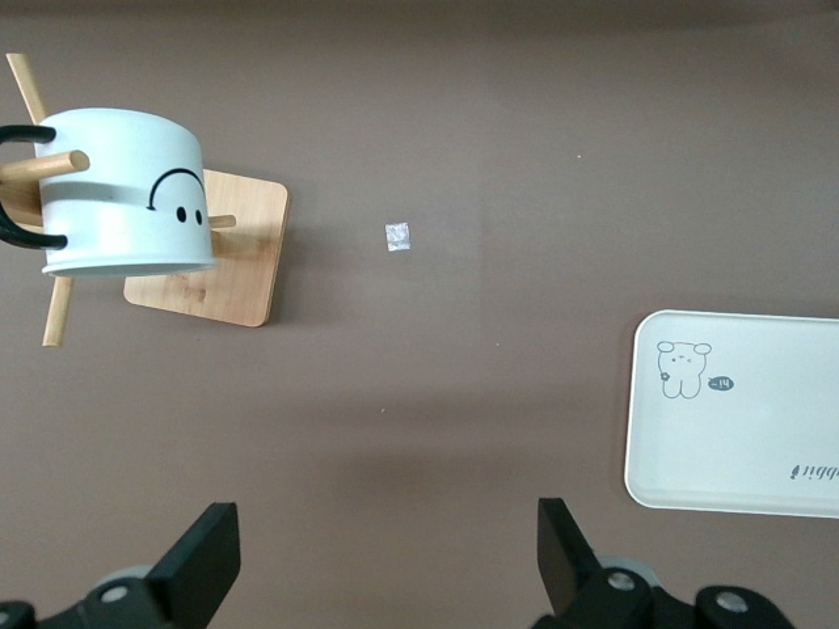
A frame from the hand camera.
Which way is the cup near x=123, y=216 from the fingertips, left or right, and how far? left by 15.5cm
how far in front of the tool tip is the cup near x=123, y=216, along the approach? roughly 12.3cm
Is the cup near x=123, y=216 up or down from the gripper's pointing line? up
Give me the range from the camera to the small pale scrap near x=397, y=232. roughly 55.8cm
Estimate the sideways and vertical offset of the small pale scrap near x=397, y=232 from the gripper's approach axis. left by 1.9cm and up by 12.3cm
